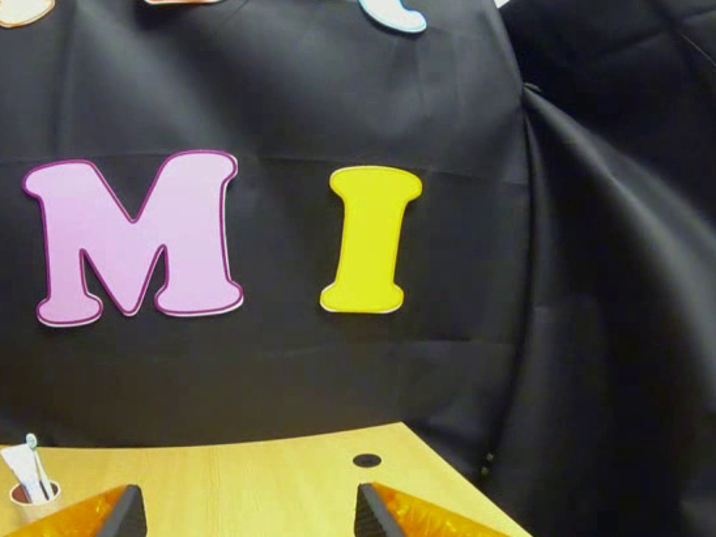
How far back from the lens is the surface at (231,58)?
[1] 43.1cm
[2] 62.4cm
[2]
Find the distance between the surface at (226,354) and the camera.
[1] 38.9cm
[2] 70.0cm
[2]
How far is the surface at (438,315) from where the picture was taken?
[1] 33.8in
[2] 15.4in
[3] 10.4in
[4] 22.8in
[1]
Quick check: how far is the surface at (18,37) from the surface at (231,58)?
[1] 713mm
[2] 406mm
[2]
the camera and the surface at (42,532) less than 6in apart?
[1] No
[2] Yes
[2]
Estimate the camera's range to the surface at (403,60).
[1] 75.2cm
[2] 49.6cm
[1]
